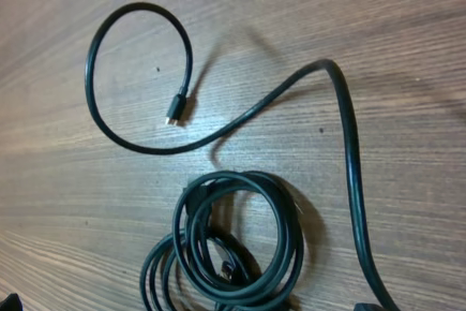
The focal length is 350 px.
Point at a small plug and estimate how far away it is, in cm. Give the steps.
Location: (175, 113)
Endpoints: (169, 125), (182, 94)
Size in the image = sqrt((182 - 169)^2 + (125 - 94)^2) = 34 px
True size ≈ 3.0 cm
Depth = focal length * true size / size in the image = 350 * 3.0 / 34 = 30.9 cm
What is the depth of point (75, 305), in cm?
41.1
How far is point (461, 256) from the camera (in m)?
0.18
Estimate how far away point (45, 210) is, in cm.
46.0
